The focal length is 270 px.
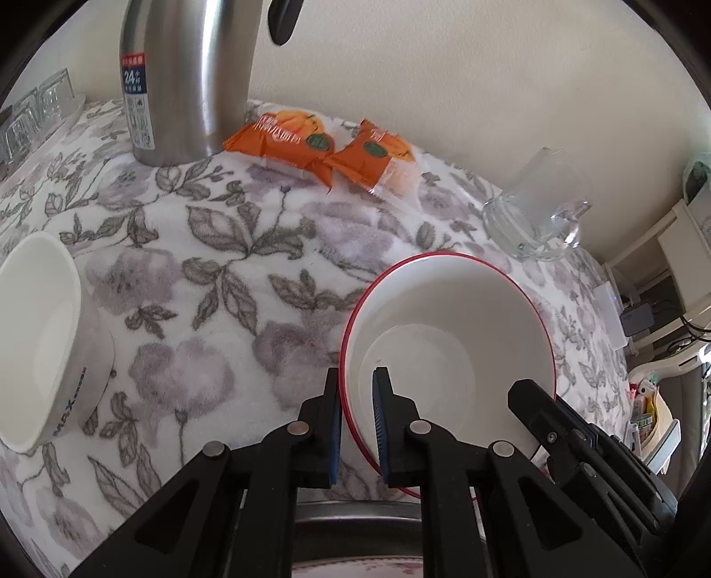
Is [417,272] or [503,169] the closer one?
[417,272]

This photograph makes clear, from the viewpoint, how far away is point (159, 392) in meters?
0.120

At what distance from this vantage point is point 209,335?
0.143m

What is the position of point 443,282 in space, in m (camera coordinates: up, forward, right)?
(0.013, 0.139, 0.047)

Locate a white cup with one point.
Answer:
(42, 338)

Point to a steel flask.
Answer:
[182, 76]

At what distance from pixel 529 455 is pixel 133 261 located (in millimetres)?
261

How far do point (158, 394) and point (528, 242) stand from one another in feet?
1.120

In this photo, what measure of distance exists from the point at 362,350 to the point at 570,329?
0.924ft

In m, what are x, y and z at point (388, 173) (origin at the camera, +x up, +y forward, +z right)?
(0.106, 0.201, 0.028)

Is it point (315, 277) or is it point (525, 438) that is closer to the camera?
point (525, 438)

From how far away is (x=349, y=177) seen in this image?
0.204 m

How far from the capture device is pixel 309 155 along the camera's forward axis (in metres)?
0.190

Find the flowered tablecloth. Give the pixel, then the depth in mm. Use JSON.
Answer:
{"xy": [213, 267], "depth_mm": 157}

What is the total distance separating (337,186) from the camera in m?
0.215

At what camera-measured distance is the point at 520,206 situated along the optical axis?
0.229 m

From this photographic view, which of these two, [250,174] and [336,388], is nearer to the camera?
[336,388]

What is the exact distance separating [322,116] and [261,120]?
59mm

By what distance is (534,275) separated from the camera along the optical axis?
26.8 centimetres

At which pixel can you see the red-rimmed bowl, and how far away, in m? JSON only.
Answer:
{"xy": [445, 320], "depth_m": 0.160}

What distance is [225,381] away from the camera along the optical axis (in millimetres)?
137
